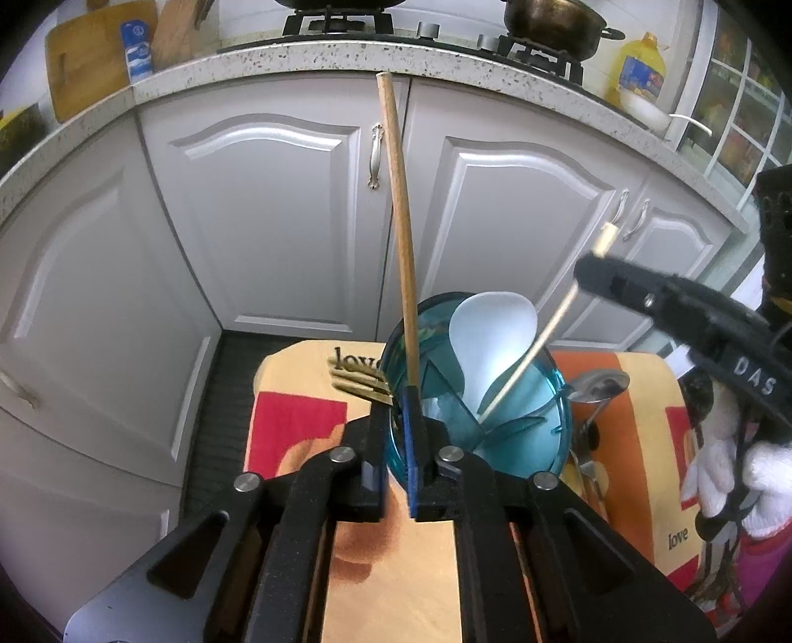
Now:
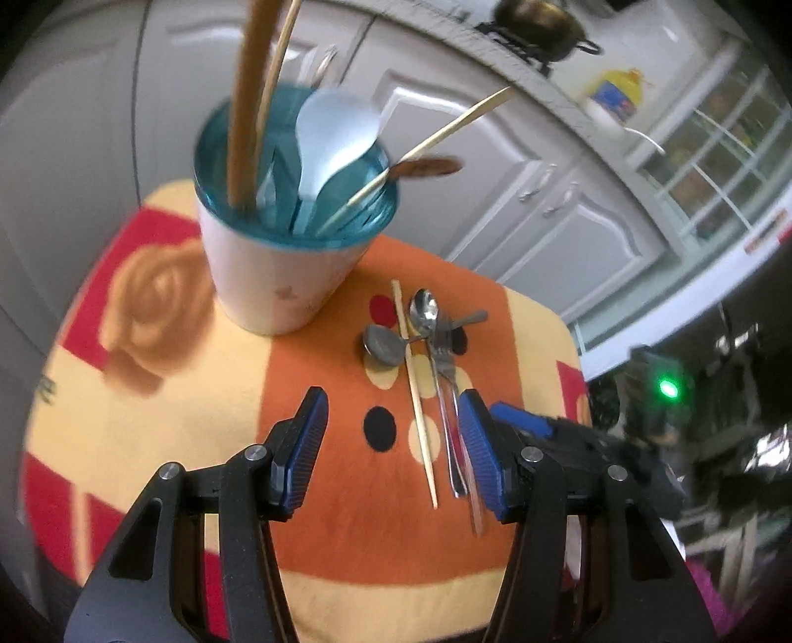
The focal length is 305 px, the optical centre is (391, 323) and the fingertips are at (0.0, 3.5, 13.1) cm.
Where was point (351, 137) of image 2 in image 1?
[507, 338]
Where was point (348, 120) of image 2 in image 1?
[504, 322]
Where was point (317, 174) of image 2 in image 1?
[481, 380]
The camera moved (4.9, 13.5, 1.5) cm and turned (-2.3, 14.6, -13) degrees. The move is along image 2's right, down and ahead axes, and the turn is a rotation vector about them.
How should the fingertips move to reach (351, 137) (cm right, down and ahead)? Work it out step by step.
Match in image 1: (507, 338)
Lens distortion: too large to triangulate
Estimated depth ~ 17.1 cm
Right of the camera ~ -2.6 cm
Down from the camera ~ -12.1 cm
Offset = (right, down, depth) - fingertips = (-2.6, -12.1, 17.1) - (0.0, 3.5, 13.1) = (-2.6, -15.6, 4.0) cm
Would closing now pinch that exact spot? no
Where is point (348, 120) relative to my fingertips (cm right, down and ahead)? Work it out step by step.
Match in image 1: (504, 322)
Lens distortion: too large to triangulate
Estimated depth ~ 16.5 cm
Right of the camera ~ -2.8 cm
Down from the camera ~ -13.2 cm
Offset = (right, down, depth) - fingertips = (-2.8, -13.2, 16.5) - (0.0, 3.5, 13.1) = (-2.8, -16.7, 3.4) cm
Would closing now pinch that exact spot? no
